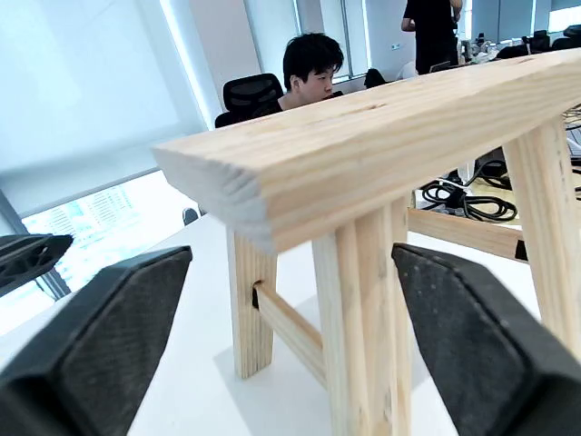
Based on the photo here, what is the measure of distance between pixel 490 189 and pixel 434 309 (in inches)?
24.05

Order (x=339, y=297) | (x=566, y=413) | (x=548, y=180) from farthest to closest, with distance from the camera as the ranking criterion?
(x=548, y=180) > (x=339, y=297) > (x=566, y=413)

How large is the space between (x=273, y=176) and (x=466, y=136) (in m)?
0.072

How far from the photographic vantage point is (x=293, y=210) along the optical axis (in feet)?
0.217

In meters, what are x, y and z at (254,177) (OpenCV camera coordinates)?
(-0.008, -0.013, 0.061)

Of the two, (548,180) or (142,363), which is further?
(548,180)

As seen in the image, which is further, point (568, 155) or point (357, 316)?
point (568, 155)

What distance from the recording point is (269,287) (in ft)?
0.708

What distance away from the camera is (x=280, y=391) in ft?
0.849

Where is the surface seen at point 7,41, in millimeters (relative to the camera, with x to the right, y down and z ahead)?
(-1134, -776, 1058)

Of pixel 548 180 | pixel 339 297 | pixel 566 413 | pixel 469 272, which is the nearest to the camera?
pixel 566 413

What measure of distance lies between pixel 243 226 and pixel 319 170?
0.082ft

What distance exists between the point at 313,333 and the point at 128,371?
0.115 metres

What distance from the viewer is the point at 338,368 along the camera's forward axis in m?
0.117

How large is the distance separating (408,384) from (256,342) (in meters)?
0.155

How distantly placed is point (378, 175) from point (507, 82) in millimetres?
67

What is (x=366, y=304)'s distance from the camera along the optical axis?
0.106m

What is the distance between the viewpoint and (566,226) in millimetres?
146

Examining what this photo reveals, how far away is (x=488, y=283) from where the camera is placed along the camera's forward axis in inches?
2.49

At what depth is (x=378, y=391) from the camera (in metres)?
0.120

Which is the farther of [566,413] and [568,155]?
[568,155]

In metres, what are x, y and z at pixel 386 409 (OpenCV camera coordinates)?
(0.044, 0.079, 0.125)

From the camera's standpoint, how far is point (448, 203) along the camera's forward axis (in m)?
0.475
